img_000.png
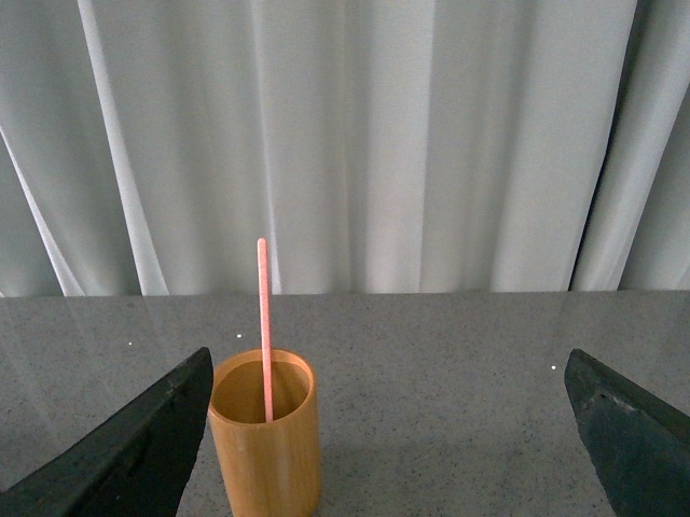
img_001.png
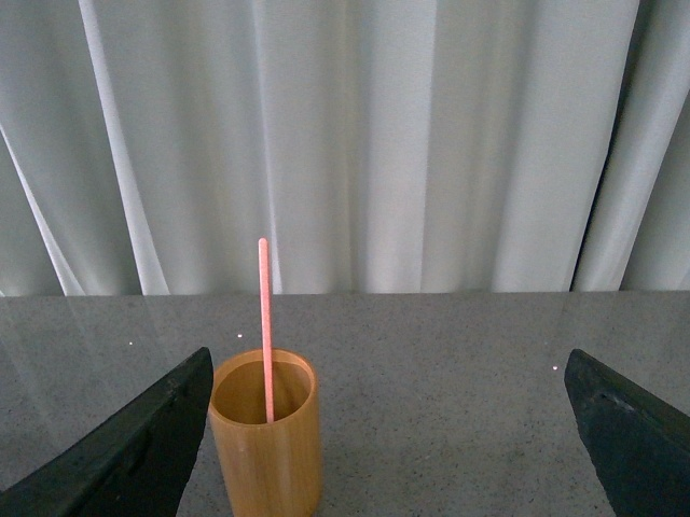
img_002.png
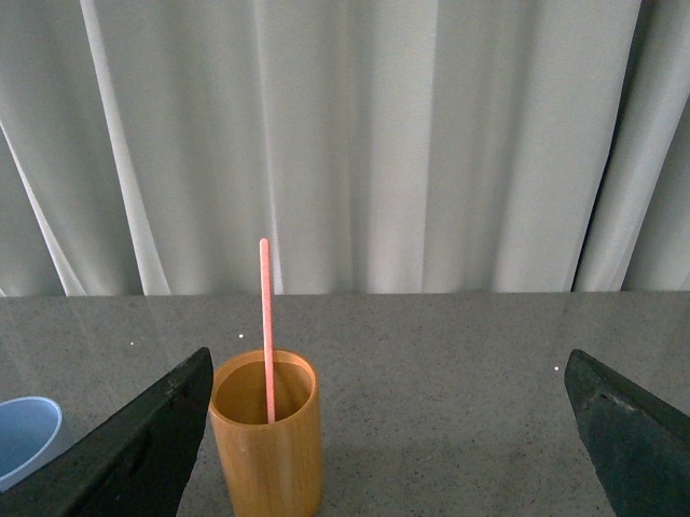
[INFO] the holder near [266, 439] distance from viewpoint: 28.3 centimetres
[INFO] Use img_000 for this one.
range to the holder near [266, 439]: 28.4 centimetres
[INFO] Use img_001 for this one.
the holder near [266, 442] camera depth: 28.4 centimetres
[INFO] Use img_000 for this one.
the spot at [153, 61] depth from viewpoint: 48.7 centimetres
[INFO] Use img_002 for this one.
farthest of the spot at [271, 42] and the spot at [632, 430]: the spot at [271, 42]
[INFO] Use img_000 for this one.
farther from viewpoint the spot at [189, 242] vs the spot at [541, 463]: the spot at [189, 242]
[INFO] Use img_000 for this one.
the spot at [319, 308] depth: 61.0 centimetres
